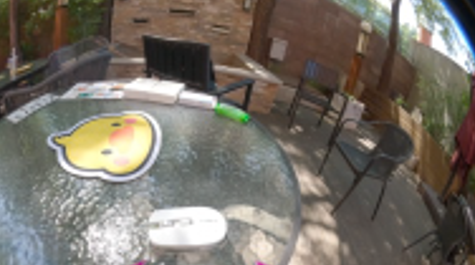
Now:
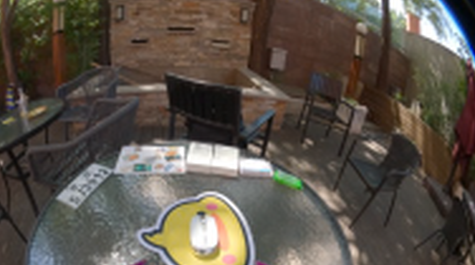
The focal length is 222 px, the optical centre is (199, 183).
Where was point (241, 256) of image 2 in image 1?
[136, 160]
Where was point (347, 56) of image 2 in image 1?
[350, 55]
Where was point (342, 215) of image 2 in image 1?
[323, 201]
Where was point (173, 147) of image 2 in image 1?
[121, 83]
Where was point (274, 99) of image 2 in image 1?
[265, 82]
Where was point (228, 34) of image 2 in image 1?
[229, 19]
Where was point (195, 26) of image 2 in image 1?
[197, 9]
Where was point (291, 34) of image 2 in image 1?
[294, 26]
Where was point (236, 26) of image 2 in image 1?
[238, 13]
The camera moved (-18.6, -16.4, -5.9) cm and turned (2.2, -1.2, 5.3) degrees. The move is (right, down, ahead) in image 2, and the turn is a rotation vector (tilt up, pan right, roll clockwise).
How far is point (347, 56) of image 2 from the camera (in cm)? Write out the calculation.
In image 1: (350, 55)
Lens distortion: too large to triangulate
Depth by eye: about 368.2 cm
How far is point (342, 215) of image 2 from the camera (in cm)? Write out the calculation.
In image 1: (323, 201)
Lens distortion: too large to triangulate
Depth by eye: about 157.1 cm
